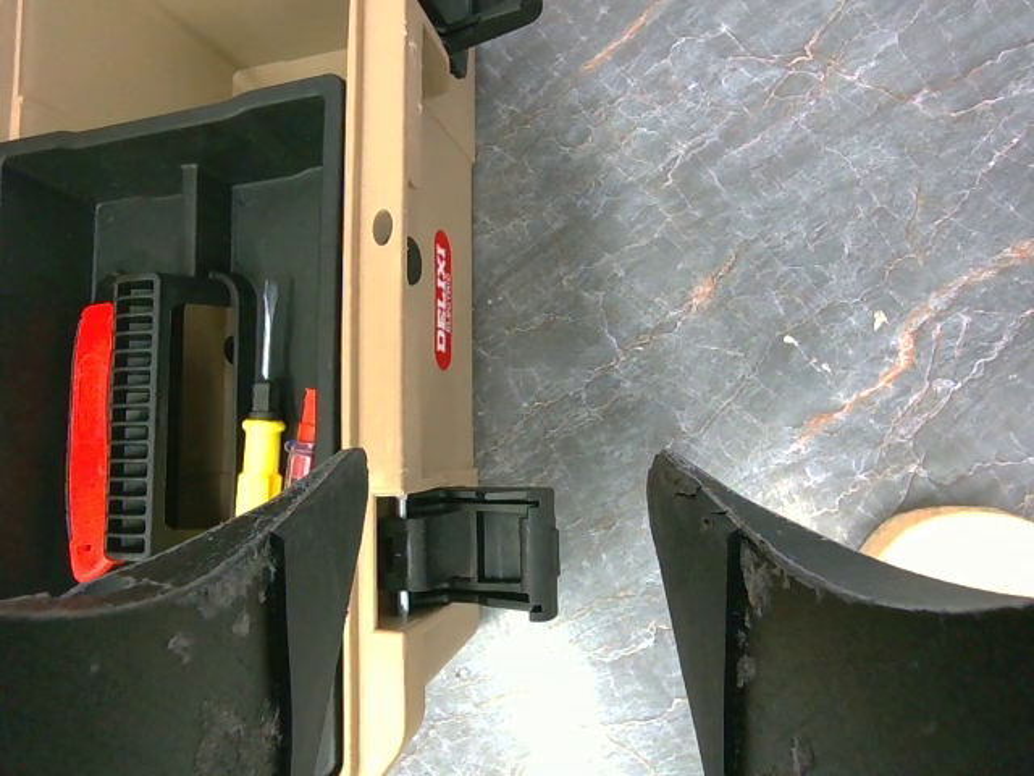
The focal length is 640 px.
The estimate for the length of the black latch at (479, 545) is three inches.
The breadth of the black latch at (479, 545) is about two inches.
